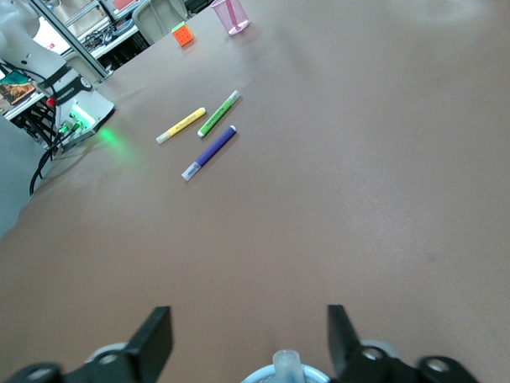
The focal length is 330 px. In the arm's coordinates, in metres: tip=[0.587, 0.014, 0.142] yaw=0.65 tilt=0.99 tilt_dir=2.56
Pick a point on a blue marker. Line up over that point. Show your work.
Blue marker: pixel (288, 369)
Where the gripper would land: (288, 346)
Offset right in the image ≈ 0.000 m
Offset up in the image ≈ -0.012 m
Image right, in the arm's axes = (cos(yaw), sin(yaw)) = (cos(0.65), sin(0.65)) = (0.796, 0.605)
Image up, in the arm's axes = (-sin(yaw), cos(yaw)) = (-0.605, 0.796)
Move = offset right * image right + offset up * image up = 0.000 * (0.796, 0.605) + (-0.012) * (-0.605, 0.796) = (0.007, -0.010) m
Target = tip + move = (0.587, 0.014) + (0.007, -0.010) = (0.594, 0.004) m
Length of the move = sqrt(0.007^2 + (-0.010)^2) = 0.012 m
Lined up before the move (within 0.02 m)? 0.012 < 0.02, so yes
